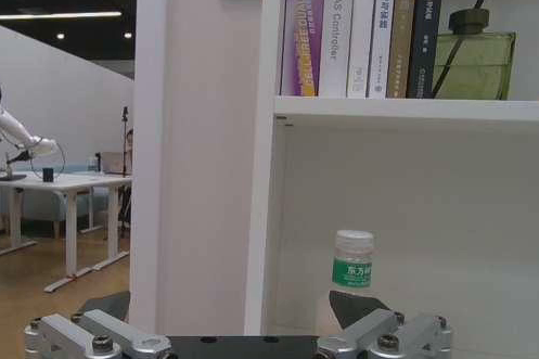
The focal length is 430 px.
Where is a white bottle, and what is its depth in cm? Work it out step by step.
Pixel: (350, 279)
Edges: (330, 279), (370, 290)
Size in pixels = √((370 - 330)² + (290 - 279)²) = 41 px
Physical size ≈ 4.3 cm
Distance = focal length × physical size / size in pixels = 430 × 4.3 / 41 = 45.1 cm
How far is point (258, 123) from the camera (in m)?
0.446
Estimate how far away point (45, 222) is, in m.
4.837
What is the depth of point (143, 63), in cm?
72.5
